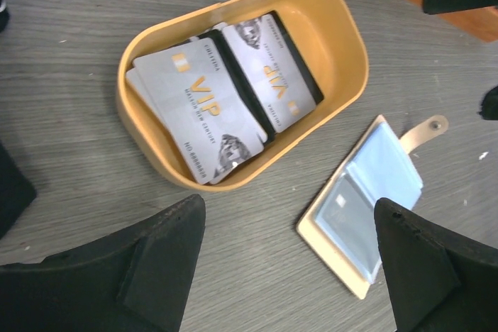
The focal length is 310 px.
Input: how far do I still have to push forward to be even with the oval orange-tan tray near [315, 15]
Output: 186 mm
Input: What left-right shift would put the TCP in line with the oval orange-tan tray near [315, 15]?
Output: 21 mm to the right
